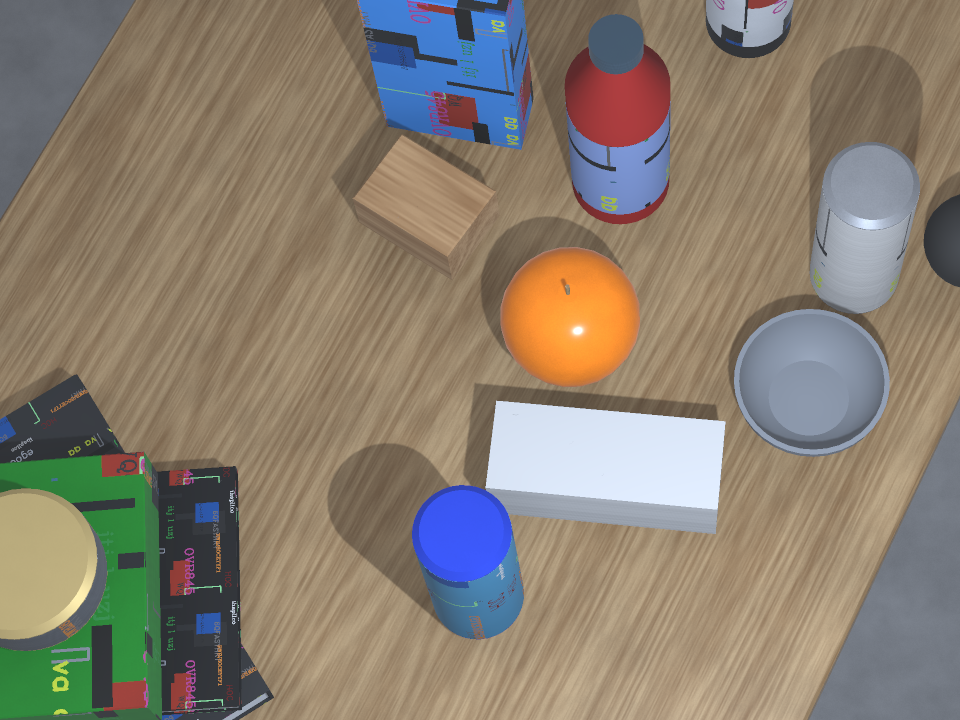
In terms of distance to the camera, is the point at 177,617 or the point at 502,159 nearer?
the point at 177,617

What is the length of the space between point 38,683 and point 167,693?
0.250ft

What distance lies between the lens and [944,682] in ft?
6.65

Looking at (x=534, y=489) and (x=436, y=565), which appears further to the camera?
(x=534, y=489)

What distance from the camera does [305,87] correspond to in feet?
5.06

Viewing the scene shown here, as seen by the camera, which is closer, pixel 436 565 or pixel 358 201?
pixel 436 565

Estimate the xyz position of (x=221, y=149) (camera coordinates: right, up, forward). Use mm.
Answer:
(-161, 131, 1530)

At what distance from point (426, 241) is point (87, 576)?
0.29m

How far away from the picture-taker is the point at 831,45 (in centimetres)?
152.7

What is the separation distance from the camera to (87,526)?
1.34 metres

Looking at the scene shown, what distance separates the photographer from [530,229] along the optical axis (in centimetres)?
149.7

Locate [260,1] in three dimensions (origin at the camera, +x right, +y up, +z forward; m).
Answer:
(-0.140, 0.229, 1.565)

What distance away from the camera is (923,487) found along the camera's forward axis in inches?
82.16

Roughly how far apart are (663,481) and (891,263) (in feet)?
0.59

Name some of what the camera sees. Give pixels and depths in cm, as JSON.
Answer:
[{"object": "bowl", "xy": [811, 382], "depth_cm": 144.6}]

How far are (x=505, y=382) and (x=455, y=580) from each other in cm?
20.5

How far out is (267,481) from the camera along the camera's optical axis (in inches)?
57.17

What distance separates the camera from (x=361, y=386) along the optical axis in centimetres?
146.9
